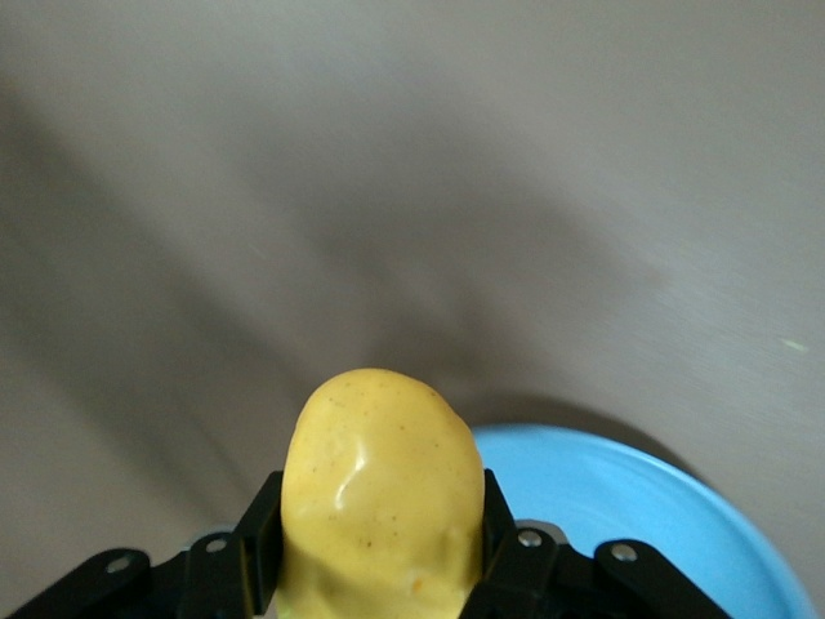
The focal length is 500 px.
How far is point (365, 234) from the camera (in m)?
0.222
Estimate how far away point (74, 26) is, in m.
0.251
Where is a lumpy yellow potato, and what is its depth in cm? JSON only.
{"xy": [382, 495], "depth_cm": 11.4}
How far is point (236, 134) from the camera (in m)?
0.234
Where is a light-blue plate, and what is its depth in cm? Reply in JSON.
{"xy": [588, 484], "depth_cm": 20.2}
